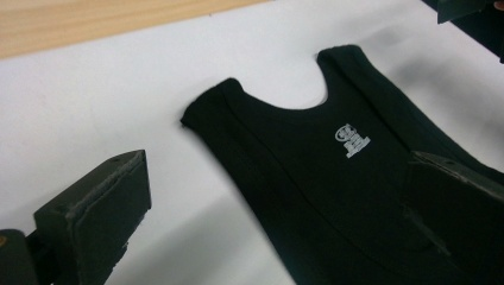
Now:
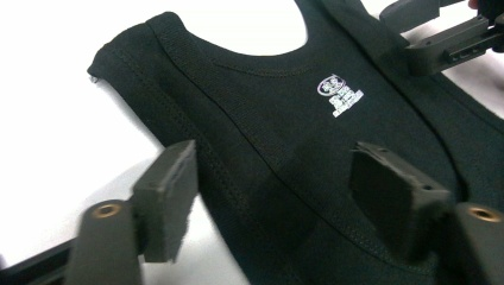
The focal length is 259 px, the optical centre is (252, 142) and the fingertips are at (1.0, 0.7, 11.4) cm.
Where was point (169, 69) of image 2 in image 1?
[232, 120]
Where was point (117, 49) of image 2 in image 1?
[200, 106]
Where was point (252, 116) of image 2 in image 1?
[290, 156]
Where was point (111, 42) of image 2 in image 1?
[196, 101]
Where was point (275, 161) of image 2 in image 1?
[306, 189]
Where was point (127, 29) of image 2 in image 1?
[205, 91]
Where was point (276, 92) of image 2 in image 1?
[305, 137]
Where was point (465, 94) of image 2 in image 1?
[451, 142]
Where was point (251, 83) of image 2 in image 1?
[287, 131]
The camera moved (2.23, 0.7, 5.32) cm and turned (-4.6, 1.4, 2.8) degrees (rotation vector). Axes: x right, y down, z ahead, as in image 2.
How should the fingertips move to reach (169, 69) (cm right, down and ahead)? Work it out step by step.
Match in image 1: (232, 120)
Lens distortion: small
With the camera's turn undone = (232, 120) rotated by (4.6, -1.4, -2.8) degrees = (224, 100)
Disparity in x = 224 - 169 = 55 px
Pixels from centre = 224 - 252 = -28 px
Depth = (focal length × move right - pixels from centre × move ahead) / disparity = (259 × 2.23 - (-28) × 5.32) / 55 = (577.57 - (-148.96)) / 55 = 726.53 / 55 = 13.2 cm
Right of the camera = (x - centre x) × depth / focal length = (169 - 252) × 13.2 / 259 = -4.2 cm
Down from the camera = (y - centre y) × depth / focal length = (69 - 142) × 13.2 / 259 = -3.7 cm
Offset = (right, down, depth) - fingertips = (-4.2, -3.7, 13.2) - (1.0, 0.7, 11.4) = (-5.2, -4.4, 1.8) cm
Between the fingers? no
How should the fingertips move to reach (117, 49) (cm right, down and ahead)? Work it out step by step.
Match in image 1: (200, 106)
Lens distortion: small
With the camera's turn undone = (200, 106) rotated by (4.6, -1.4, -2.8) degrees = (190, 87)
Disparity in x = 190 - 117 = 73 px
Pixels from centre = 190 - 252 = -62 px
Depth = (focal length × move right - pixels from centre × move ahead) / disparity = (259 × 2.23 - (-62) × 5.32) / 73 = (577.57 - (-329.84)) / 73 = 907.41 / 73 = 12.4 cm
Right of the camera = (x - centre x) × depth / focal length = (117 - 252) × 12.4 / 259 = -6.5 cm
Down from the camera = (y - centre y) × depth / focal length = (49 - 142) × 12.4 / 259 = -4.5 cm
Offset = (right, down, depth) - fingertips = (-6.5, -4.5, 12.4) - (1.0, 0.7, 11.4) = (-7.5, -5.2, 1.0) cm
Between the fingers? no
